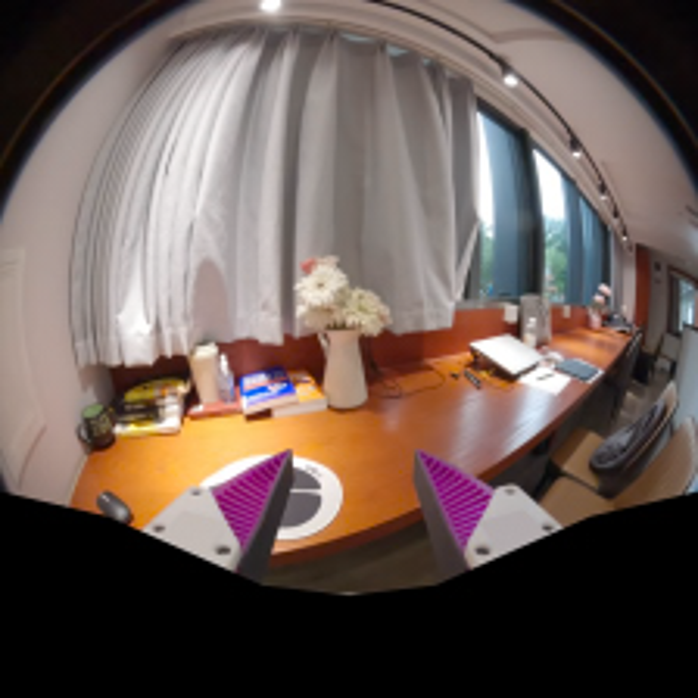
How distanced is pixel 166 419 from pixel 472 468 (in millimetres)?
737

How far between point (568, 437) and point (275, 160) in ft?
5.121

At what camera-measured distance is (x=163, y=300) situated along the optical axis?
0.523 metres

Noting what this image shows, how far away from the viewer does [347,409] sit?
0.731 metres

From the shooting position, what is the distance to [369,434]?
0.615m

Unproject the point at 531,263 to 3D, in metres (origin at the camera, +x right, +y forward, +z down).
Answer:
(1.175, 1.411, -0.549)

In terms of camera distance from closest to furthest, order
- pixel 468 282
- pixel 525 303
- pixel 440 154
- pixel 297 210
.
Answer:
pixel 297 210, pixel 440 154, pixel 468 282, pixel 525 303

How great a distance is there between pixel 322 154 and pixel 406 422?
30.40 inches

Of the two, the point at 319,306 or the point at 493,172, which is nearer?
the point at 319,306

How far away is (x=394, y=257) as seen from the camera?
2.554 ft

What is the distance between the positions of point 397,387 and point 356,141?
846 millimetres

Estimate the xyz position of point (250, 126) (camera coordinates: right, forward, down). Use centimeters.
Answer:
(-31.2, 59.3, -70.2)

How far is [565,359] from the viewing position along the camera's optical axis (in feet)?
3.368

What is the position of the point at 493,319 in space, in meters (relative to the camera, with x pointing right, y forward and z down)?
(0.730, 1.241, -0.146)

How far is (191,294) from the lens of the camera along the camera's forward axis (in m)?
0.571

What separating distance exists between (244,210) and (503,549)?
860 millimetres

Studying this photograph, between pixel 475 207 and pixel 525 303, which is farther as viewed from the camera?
pixel 525 303

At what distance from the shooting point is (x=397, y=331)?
2.770ft

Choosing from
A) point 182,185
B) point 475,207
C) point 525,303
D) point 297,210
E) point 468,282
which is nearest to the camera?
point 182,185

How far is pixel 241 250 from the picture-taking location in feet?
2.346

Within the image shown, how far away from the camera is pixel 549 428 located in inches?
23.42

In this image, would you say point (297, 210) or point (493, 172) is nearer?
point (297, 210)

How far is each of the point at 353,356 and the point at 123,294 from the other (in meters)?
0.623
